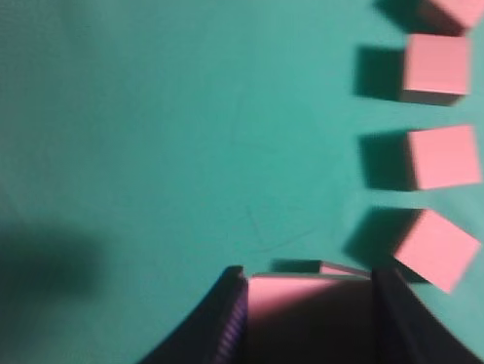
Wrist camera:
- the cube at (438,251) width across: 3.2 cm.
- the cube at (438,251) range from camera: 23.8 cm.
